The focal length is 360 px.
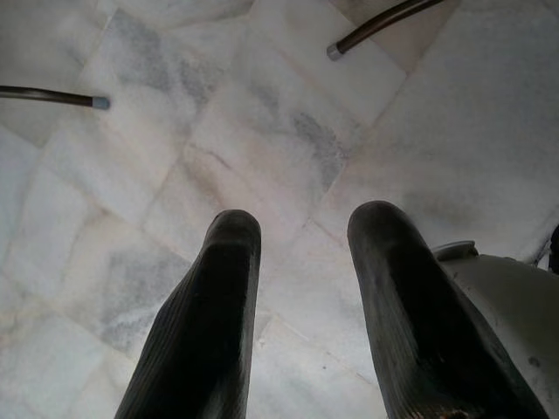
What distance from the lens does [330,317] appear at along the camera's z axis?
0.66 metres

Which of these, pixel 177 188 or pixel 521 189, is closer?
pixel 521 189

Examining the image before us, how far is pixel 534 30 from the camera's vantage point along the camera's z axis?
0.57 meters

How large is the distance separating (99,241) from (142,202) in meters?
0.13

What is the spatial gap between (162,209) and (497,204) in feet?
1.99

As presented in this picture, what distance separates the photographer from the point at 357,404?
2.159 ft

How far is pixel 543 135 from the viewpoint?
575 mm

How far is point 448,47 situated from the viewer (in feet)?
1.94

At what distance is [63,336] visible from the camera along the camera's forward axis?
783mm

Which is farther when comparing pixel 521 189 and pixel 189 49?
pixel 189 49

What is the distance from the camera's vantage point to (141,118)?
2.324ft

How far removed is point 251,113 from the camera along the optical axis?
2.170ft

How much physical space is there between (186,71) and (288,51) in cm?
19.9

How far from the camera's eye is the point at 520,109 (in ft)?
1.90

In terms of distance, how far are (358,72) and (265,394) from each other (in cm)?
61.9

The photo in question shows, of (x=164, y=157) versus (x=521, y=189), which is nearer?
(x=521, y=189)

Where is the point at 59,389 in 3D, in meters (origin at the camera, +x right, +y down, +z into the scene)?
(-0.492, 0.395, 0.794)

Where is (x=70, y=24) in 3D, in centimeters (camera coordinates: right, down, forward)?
(-44.8, -39.8, 75.5)

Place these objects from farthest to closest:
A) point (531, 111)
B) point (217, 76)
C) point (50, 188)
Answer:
point (50, 188)
point (217, 76)
point (531, 111)

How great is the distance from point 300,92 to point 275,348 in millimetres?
478

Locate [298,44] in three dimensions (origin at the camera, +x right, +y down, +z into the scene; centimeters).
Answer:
(2.9, -29.8, 63.7)

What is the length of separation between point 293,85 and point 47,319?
72.5 centimetres

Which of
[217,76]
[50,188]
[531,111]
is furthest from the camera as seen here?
[50,188]
